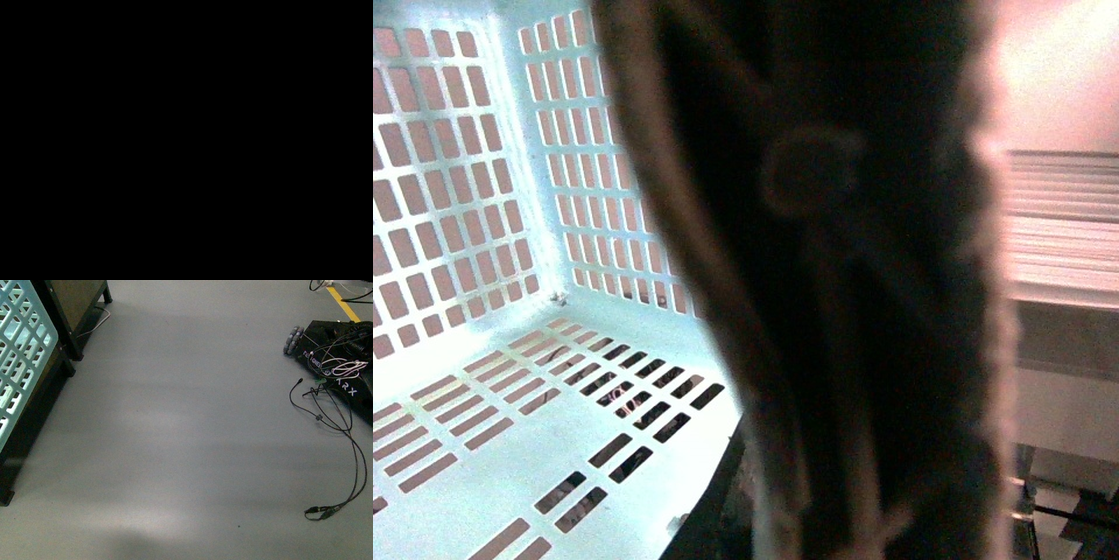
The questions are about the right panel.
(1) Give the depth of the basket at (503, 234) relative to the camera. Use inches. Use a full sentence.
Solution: From the viewpoint of this photo, the basket at (503, 234) is 11.9 in away.
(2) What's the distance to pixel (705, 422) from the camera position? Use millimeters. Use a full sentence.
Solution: Along the camera's viewing axis, pixel (705, 422) is 243 mm out.
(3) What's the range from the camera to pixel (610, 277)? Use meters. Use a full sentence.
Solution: The camera is separated from pixel (610, 277) by 0.315 m.
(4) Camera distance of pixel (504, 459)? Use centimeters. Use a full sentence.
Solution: From where the picture was taken, pixel (504, 459) is about 23.0 cm away.
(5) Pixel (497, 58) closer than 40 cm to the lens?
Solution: Yes
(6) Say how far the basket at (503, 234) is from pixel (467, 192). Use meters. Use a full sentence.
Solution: Taking depth into account, the basket at (503, 234) and pixel (467, 192) are 0.034 m apart.
